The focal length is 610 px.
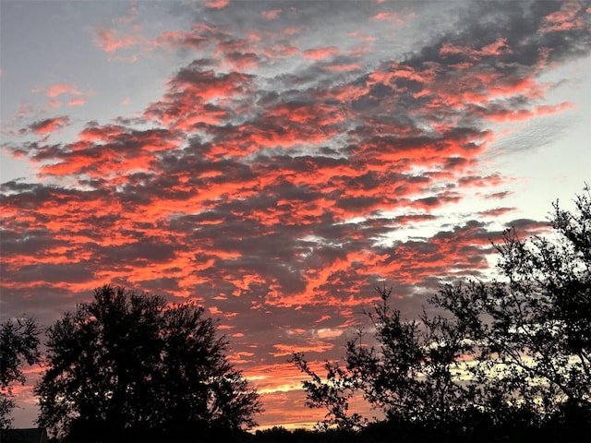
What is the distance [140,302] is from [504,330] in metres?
38.5

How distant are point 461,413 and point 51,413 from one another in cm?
3907

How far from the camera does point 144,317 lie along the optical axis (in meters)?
51.7

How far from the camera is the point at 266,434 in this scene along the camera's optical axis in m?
61.6

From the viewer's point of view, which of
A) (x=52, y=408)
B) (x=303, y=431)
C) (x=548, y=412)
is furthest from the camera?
(x=303, y=431)

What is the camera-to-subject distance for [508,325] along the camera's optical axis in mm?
19609

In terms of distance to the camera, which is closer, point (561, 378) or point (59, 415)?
point (561, 378)

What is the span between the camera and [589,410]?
1727cm

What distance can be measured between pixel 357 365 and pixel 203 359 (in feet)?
108

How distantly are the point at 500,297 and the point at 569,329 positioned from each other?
2.40m

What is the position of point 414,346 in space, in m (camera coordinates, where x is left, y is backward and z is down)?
(-3.88, -19.84, 4.09)

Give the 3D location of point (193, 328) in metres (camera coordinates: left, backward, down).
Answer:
(8.84, -52.66, 9.24)

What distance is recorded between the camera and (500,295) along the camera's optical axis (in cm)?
2028

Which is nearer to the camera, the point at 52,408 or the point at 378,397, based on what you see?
the point at 378,397

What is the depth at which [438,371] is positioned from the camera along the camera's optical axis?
19203 mm

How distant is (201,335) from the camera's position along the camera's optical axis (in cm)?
5288

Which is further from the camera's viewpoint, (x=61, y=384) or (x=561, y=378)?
(x=61, y=384)

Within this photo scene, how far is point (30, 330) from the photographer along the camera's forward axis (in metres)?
35.8

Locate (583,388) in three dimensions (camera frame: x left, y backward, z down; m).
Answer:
(-8.36, -17.66, 4.84)

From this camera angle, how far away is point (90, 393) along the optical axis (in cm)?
4738

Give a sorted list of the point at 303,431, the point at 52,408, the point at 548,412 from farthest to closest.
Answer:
the point at 303,431
the point at 52,408
the point at 548,412

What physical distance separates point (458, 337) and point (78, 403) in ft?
119

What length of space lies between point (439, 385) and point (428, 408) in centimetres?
81
